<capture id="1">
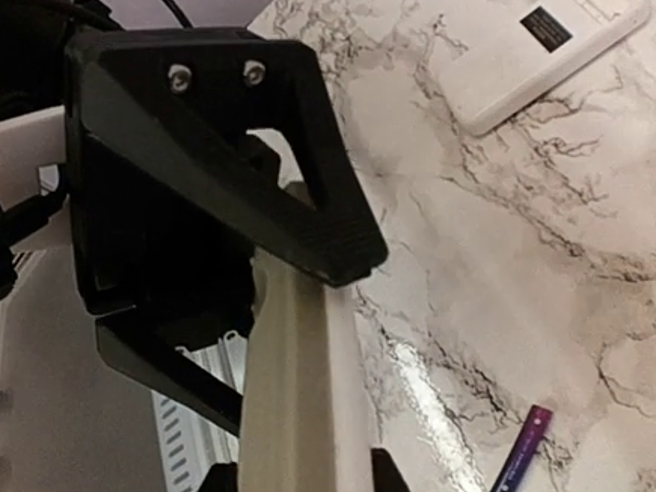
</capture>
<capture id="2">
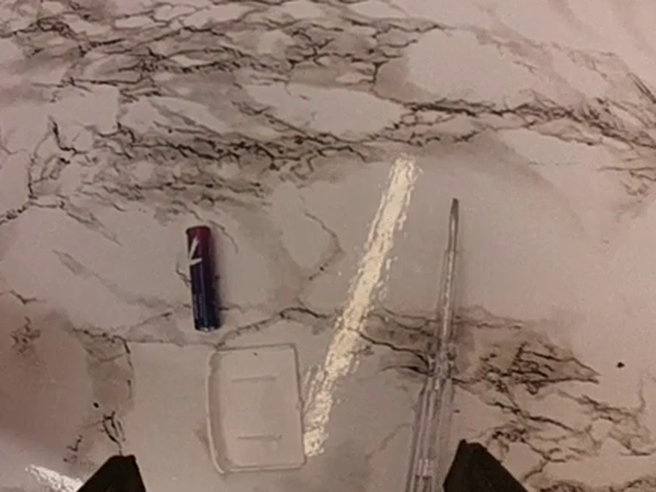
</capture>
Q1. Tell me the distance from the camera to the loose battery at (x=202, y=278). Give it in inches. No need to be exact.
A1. 8 inches

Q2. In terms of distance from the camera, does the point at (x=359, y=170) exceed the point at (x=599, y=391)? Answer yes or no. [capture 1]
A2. yes

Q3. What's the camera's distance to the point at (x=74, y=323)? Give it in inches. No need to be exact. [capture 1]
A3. 21 inches

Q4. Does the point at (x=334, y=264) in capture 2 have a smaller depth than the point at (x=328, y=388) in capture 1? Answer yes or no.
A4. no

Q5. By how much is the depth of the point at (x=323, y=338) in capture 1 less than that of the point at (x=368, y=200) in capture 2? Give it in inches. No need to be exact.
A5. 5 inches

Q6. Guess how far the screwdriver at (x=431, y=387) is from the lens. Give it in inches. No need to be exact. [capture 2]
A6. 8 inches

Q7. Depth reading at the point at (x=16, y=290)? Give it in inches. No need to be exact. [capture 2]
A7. 9 inches

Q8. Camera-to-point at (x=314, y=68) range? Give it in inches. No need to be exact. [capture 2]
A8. 10 inches

